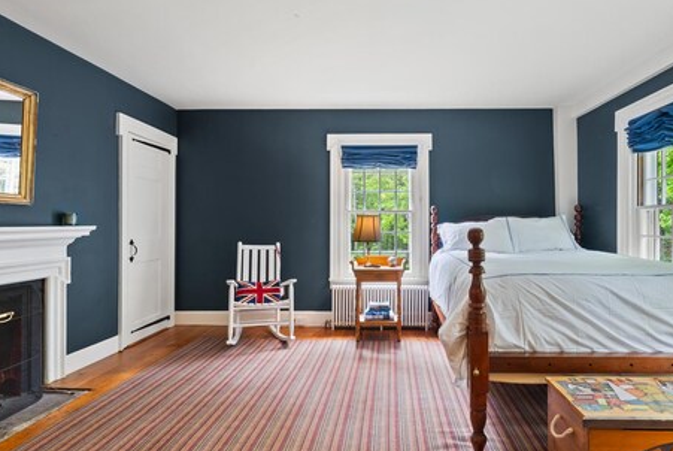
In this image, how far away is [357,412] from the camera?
257 cm

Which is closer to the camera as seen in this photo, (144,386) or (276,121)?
(144,386)

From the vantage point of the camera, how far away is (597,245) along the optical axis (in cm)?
408

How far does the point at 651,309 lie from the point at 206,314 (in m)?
4.29

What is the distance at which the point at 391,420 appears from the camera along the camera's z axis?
96.2 inches

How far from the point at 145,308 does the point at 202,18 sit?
2.92m

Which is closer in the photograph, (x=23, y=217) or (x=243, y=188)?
(x=23, y=217)

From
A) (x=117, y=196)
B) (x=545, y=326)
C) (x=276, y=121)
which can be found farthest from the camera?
(x=276, y=121)

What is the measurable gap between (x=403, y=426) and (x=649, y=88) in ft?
10.9

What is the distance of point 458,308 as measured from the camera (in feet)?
7.07

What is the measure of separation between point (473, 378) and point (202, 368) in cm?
233

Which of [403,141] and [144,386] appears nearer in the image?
[144,386]

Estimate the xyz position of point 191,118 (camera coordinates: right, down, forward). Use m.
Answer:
(-1.61, -1.21, 5.07)

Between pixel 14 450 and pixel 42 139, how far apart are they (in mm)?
2053

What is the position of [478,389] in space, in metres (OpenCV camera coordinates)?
(0.69, 0.78, 1.97)

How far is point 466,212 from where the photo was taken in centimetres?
468

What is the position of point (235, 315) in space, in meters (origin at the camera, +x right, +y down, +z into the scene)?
(-0.98, 0.90, 4.35)

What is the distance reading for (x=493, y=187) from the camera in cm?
465

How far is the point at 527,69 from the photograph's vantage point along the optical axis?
138 inches

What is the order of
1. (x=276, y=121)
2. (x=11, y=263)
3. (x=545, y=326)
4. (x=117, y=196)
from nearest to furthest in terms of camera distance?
(x=545, y=326)
(x=11, y=263)
(x=117, y=196)
(x=276, y=121)

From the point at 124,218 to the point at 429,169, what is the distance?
10.1 ft

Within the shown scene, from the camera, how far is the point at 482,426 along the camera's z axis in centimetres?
201

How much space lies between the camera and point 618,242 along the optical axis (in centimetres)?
367
